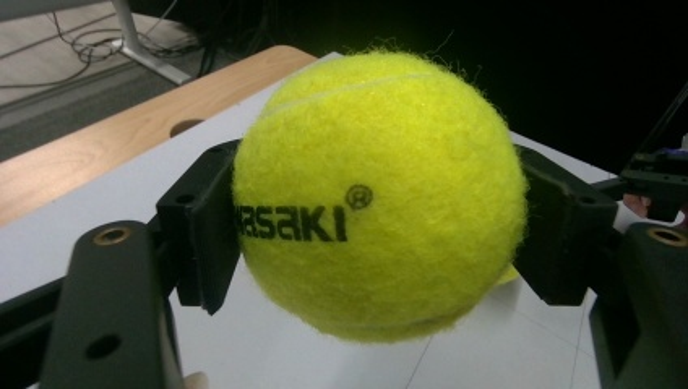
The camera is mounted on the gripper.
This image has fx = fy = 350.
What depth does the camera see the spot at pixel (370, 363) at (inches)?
Around 9.0 in
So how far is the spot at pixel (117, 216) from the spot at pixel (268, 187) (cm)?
Around 25.8 cm
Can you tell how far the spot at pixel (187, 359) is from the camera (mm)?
Around 213 mm
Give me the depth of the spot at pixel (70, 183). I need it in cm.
Around 32.3 cm
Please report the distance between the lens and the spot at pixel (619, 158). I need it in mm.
Around 874 mm
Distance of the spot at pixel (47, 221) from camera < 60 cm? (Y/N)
Y
